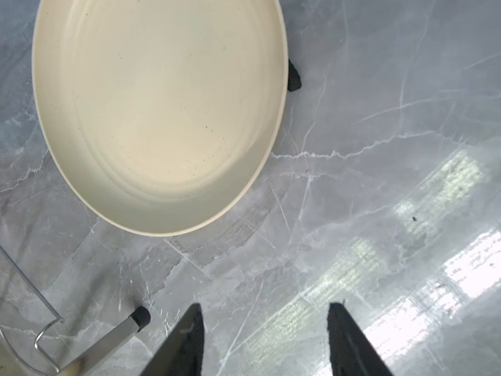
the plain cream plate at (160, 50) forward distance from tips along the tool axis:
14.4 cm
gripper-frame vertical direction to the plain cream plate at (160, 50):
up
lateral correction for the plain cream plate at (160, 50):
left
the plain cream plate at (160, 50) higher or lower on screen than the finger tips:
higher
